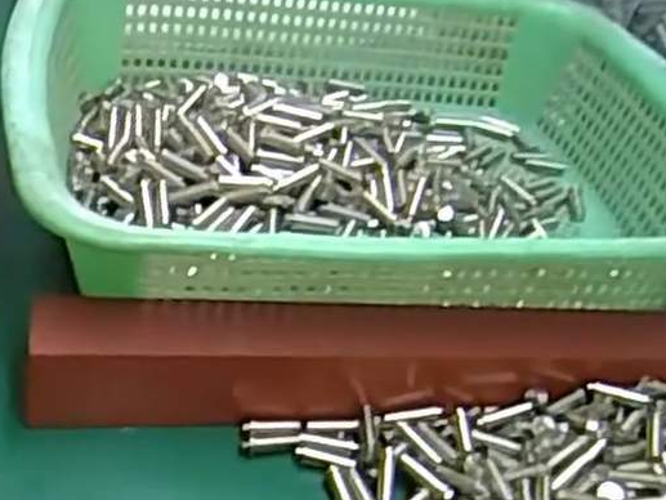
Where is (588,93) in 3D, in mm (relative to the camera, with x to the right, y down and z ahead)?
(133, -82, 488)

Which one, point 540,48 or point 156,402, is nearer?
point 156,402

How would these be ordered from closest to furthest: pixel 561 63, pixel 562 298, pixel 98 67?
pixel 562 298, pixel 98 67, pixel 561 63

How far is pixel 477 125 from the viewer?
1.689 feet

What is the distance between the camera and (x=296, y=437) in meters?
0.33

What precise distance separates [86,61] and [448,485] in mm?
260

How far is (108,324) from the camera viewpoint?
0.30m

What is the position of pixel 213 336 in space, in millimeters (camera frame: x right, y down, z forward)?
(-41, 29, 313)

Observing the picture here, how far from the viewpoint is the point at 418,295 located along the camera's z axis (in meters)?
0.34

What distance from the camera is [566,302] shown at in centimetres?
36.6

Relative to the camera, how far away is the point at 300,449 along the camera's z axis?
0.33 metres

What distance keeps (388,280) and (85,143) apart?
149mm

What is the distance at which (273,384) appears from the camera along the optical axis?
13.17 inches

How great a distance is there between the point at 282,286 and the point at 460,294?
68 millimetres

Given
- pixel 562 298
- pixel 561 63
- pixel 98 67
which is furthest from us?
pixel 561 63

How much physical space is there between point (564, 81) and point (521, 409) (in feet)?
0.72

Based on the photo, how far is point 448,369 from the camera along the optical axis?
0.36 m

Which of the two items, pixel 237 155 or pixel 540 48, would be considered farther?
pixel 540 48

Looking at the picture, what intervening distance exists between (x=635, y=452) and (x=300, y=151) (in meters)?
0.17

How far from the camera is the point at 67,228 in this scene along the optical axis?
0.921 feet

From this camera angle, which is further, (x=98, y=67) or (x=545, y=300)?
(x=98, y=67)

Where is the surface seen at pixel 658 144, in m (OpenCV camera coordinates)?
(0.154, -0.050, 0.444)

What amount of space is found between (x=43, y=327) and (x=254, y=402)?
0.08 metres
